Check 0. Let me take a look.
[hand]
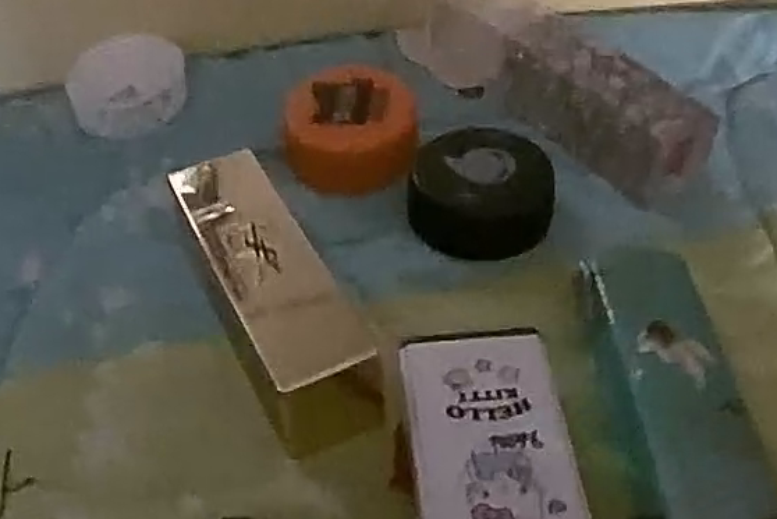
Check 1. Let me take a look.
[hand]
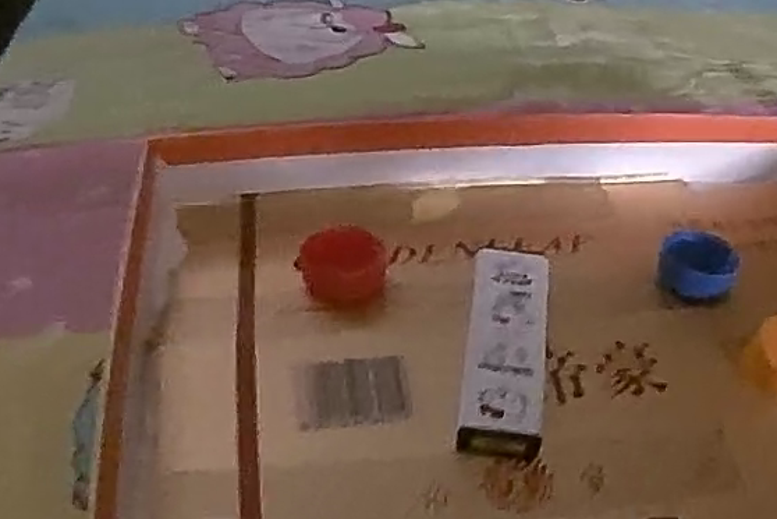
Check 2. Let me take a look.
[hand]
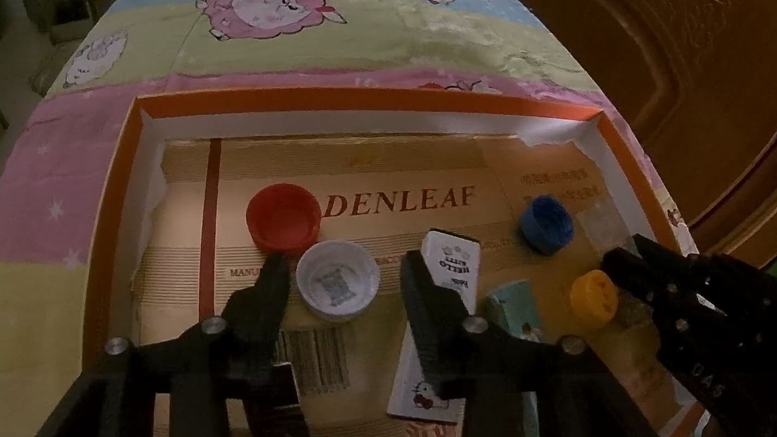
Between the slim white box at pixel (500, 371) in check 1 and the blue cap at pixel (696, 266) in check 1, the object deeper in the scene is the blue cap.
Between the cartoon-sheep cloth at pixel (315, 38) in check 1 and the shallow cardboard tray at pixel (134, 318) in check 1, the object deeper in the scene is the cartoon-sheep cloth.
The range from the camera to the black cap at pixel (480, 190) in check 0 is 16.4 cm.
